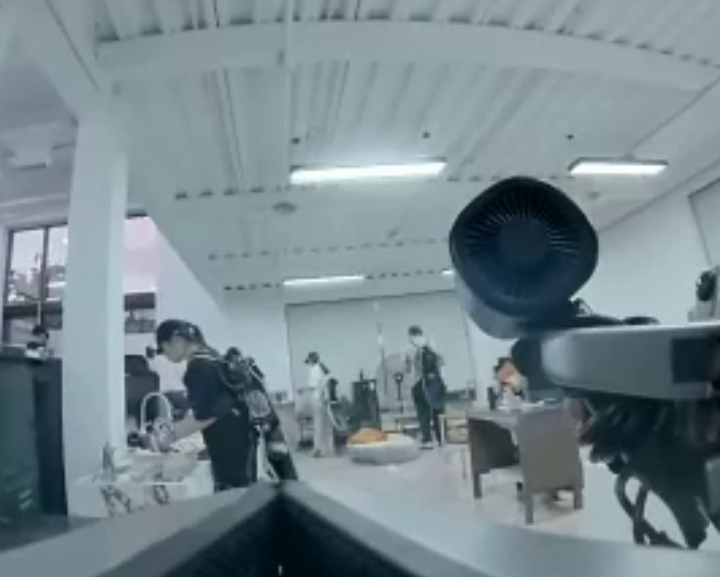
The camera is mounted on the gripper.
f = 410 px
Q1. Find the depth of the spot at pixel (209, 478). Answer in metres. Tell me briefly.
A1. Around 1.66 metres.

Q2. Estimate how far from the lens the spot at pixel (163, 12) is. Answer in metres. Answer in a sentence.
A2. It's roughly 1.60 metres from the lens.

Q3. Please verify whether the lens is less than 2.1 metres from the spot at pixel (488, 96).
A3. no

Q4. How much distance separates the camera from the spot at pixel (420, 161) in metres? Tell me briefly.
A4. 2.94 metres, roughly.

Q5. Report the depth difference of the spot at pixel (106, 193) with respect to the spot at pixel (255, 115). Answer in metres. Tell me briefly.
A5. Approximately -0.77 metres.

